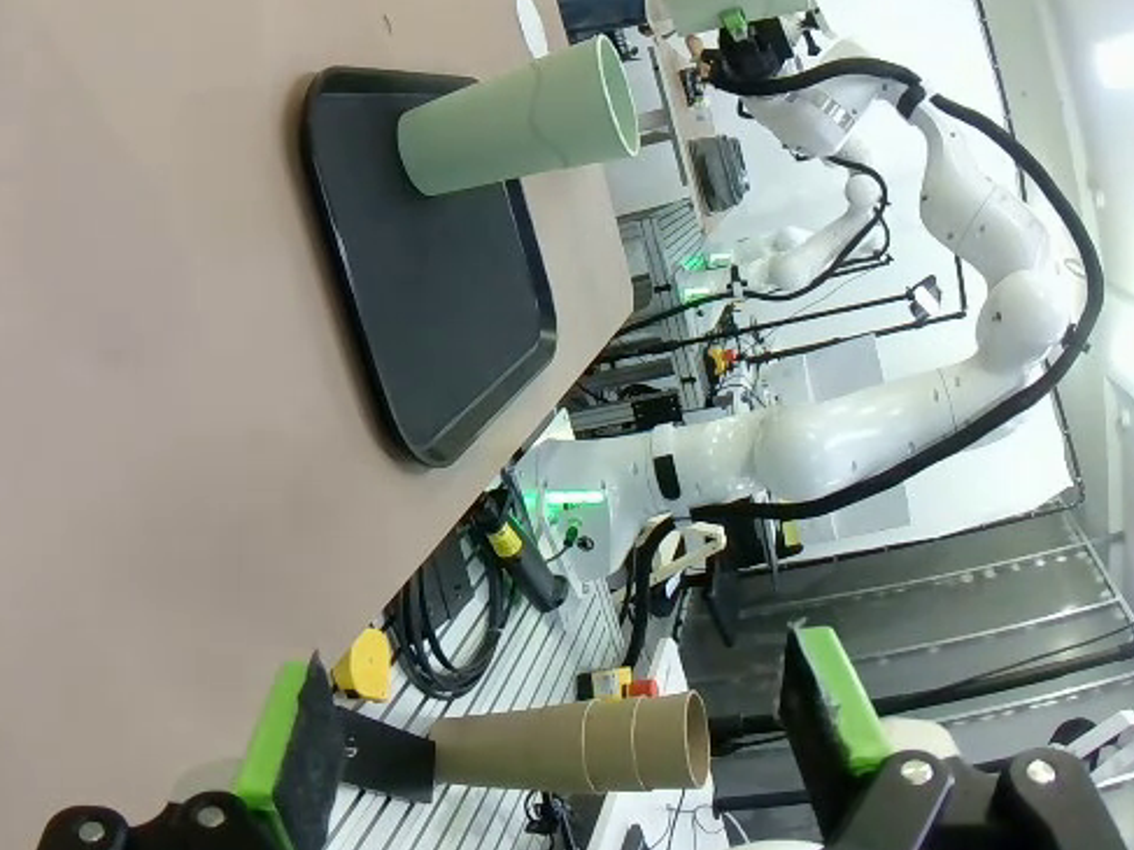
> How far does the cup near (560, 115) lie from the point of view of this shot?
It's roughly 52.0 cm from the lens.
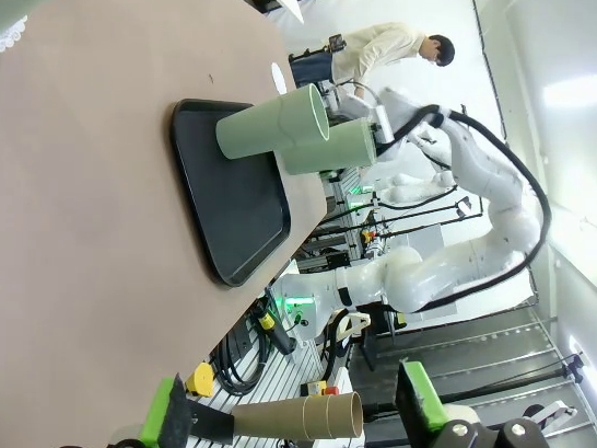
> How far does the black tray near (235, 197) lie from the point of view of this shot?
It's roughly 61.0 cm from the lens.
